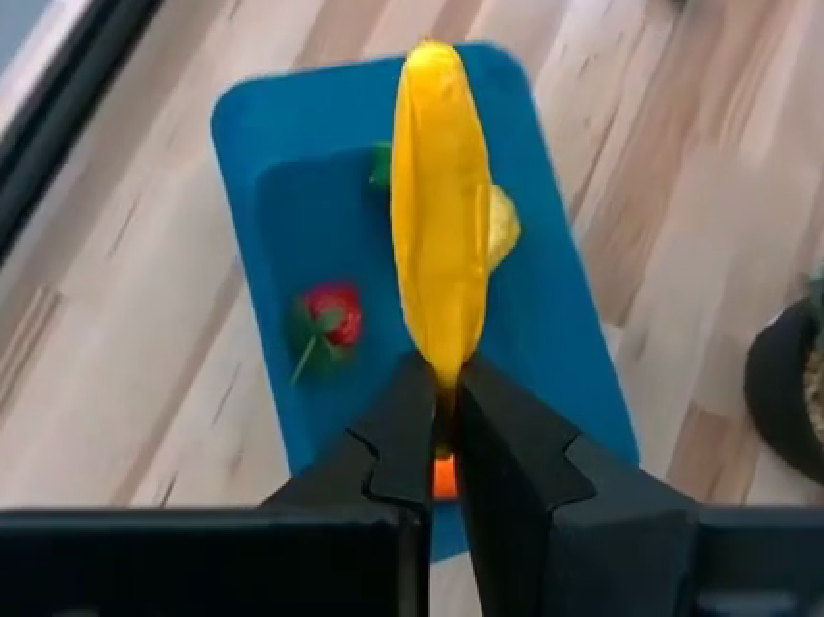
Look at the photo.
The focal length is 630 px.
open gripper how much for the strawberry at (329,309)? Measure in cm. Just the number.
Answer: 3
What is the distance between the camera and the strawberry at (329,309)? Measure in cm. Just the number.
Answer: 26
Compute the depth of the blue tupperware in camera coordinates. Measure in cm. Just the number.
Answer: 27
